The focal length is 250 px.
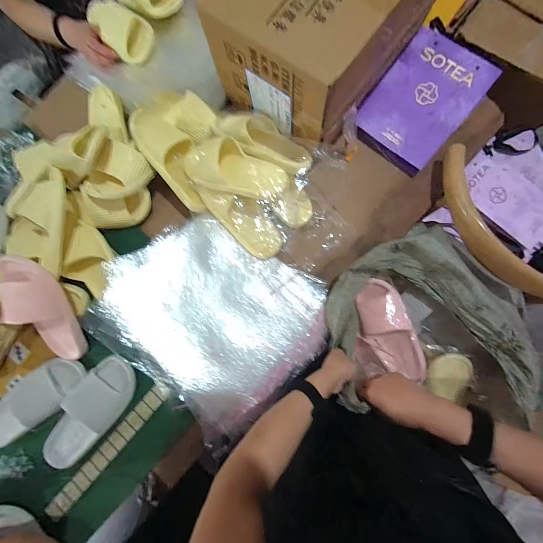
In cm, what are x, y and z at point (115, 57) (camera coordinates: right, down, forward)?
(-38.6, -52.8, 62.7)

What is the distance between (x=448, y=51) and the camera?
0.560m

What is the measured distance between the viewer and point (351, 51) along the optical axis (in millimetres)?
392

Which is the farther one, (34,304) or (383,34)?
(34,304)

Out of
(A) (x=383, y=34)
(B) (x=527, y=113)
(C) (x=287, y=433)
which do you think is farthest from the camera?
(B) (x=527, y=113)

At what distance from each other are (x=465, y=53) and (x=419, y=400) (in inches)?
28.28

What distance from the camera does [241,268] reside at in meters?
0.581

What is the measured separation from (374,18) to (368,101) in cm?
19.9

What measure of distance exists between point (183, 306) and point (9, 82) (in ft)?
2.972

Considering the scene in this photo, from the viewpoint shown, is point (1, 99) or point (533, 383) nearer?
point (533, 383)

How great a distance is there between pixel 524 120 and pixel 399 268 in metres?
0.768

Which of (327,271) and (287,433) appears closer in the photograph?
(287,433)

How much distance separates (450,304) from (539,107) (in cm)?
79.2

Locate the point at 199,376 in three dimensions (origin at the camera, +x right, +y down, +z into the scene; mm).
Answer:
(-154, 223, 539)

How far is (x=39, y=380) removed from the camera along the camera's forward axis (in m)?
0.569

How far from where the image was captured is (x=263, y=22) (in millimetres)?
400

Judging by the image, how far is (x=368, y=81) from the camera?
1.660 ft

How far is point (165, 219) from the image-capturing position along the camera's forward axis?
2.102 ft

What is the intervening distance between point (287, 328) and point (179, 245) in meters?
0.319

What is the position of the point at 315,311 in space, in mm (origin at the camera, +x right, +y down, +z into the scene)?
(98, 89, 569)

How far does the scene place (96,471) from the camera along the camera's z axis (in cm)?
57.6

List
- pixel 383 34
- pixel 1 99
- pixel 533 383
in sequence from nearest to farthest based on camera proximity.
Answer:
pixel 383 34
pixel 533 383
pixel 1 99

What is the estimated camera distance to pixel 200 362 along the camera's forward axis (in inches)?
21.48
